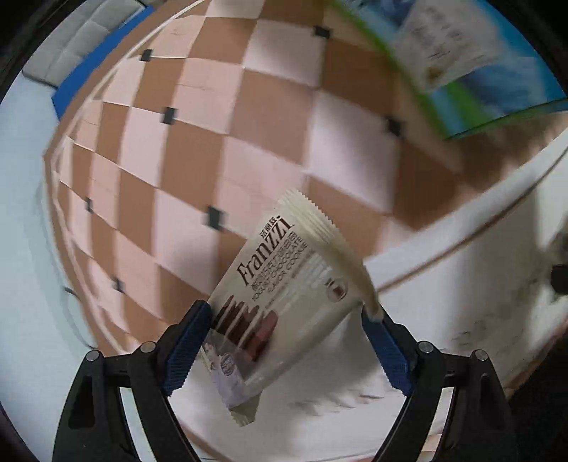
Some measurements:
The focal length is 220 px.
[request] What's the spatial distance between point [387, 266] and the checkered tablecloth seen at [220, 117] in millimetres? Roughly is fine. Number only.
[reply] 123
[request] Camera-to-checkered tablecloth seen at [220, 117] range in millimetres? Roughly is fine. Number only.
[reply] 106
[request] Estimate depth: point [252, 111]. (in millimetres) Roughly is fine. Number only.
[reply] 104
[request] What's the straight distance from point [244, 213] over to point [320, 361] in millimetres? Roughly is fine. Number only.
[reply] 96
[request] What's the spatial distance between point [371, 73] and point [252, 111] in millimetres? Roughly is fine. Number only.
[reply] 73
